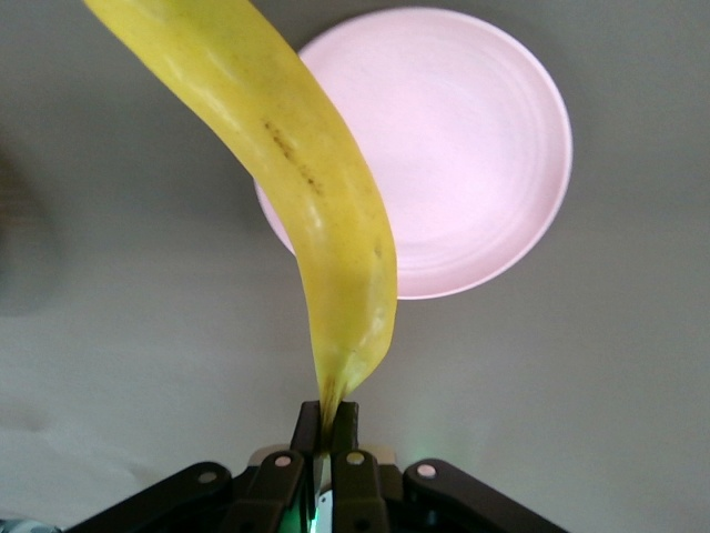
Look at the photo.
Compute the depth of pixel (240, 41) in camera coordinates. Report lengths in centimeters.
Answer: around 13.1 centimeters
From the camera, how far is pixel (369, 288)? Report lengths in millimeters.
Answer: around 153 millimeters
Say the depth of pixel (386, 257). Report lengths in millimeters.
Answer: around 155 millimeters
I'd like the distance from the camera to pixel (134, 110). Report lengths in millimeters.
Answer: around 284 millimeters
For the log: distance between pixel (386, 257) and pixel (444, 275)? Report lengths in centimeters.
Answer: around 17.9 centimeters
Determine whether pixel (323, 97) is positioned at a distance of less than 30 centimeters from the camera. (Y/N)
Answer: Y
